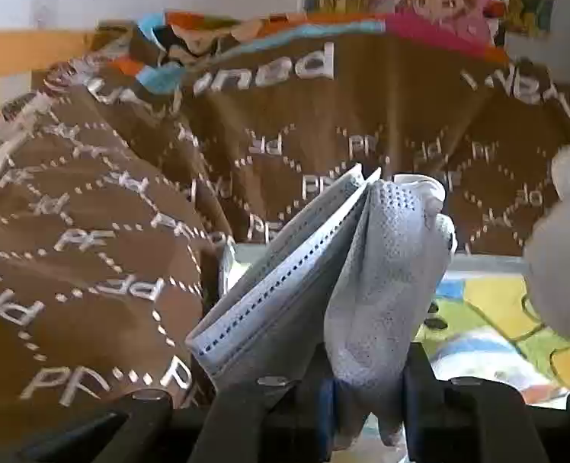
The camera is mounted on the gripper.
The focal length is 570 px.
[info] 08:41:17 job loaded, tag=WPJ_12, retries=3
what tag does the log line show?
the tag in the log line is WPJ_12.

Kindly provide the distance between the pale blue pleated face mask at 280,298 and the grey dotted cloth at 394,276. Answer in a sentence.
The distance of the pale blue pleated face mask at 280,298 from the grey dotted cloth at 394,276 is about 0.031m.

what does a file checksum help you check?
it helps you check whether a file has been changed or corrupted.

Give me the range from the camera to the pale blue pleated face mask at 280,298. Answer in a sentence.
The image puts the pale blue pleated face mask at 280,298 at a depth of 0.151m.

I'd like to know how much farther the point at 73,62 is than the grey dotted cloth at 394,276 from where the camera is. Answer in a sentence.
The depth of the point at 73,62 exceeds that of the grey dotted cloth at 394,276 by 0.646m.

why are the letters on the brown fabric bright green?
they aren't green, the letters on the brown fabric are white.

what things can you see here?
a folded pale grey cloth or mask, brown fabric with white letters, a pale-rimmed colourful container, dark gripper fingers

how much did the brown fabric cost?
can't tell from a photo

